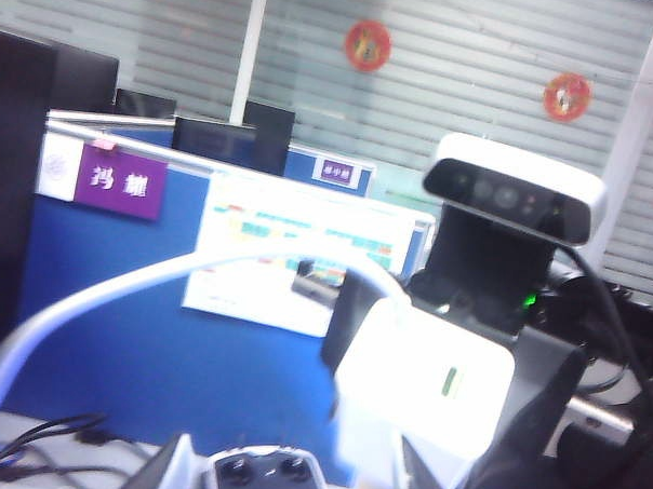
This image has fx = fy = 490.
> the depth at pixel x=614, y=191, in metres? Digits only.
1.548
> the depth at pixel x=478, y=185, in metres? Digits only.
0.209
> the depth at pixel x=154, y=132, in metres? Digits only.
0.873
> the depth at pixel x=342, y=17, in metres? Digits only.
1.516
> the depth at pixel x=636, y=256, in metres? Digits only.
1.587
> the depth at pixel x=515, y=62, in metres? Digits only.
1.491
